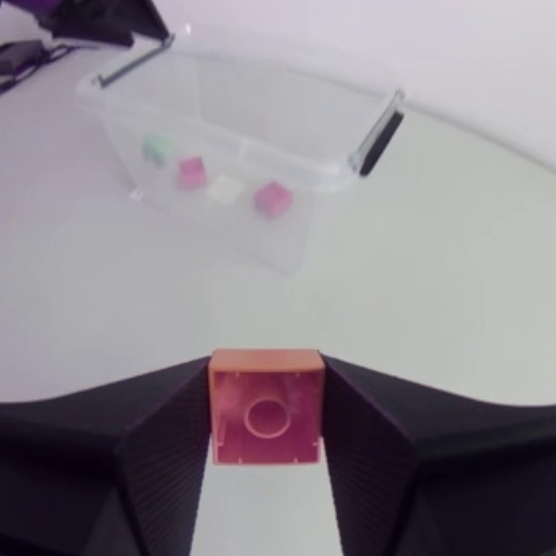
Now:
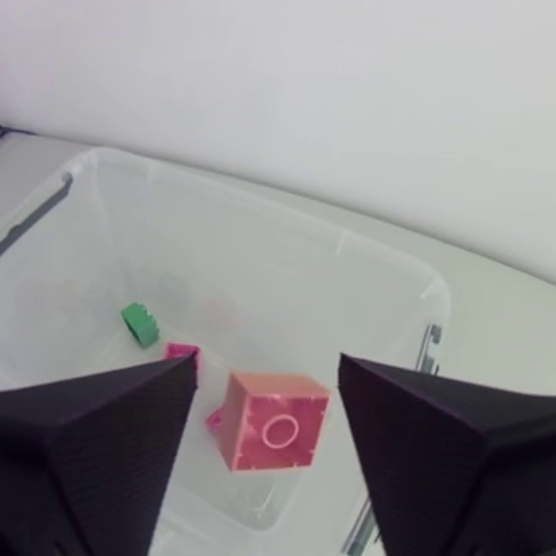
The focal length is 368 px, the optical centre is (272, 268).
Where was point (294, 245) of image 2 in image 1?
[319, 61]
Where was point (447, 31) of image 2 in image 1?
out of view
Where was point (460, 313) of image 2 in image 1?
[448, 159]
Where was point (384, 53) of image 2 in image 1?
out of view
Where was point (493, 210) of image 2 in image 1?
[476, 92]
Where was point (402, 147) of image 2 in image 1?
[401, 41]
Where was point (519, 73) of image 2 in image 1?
out of view
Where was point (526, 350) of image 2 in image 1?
[505, 194]
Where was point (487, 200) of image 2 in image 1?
[469, 83]
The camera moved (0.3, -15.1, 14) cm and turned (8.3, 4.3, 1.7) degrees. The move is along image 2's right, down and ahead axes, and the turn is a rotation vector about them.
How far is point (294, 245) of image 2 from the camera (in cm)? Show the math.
Match in image 1: (319, 61)
Lens distortion: too large to triangulate
Estimated depth ≈ 22.6 cm
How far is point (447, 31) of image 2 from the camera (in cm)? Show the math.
Match in image 1: out of view, so can't triangulate
Estimated depth ≈ 28.5 cm
